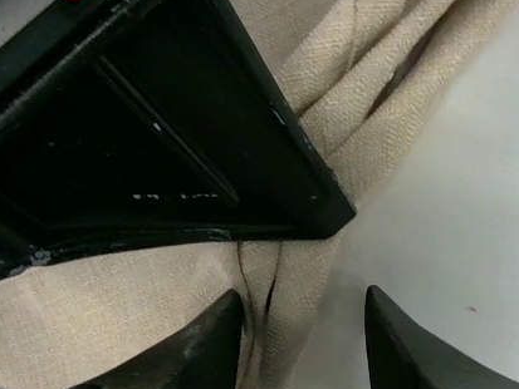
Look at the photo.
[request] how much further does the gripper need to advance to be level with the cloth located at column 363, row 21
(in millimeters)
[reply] Around 51 mm to go.
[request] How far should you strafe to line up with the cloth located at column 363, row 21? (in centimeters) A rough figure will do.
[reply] Looks like 2 cm to the right.
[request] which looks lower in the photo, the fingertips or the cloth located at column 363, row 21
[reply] The fingertips are lower in the photo.
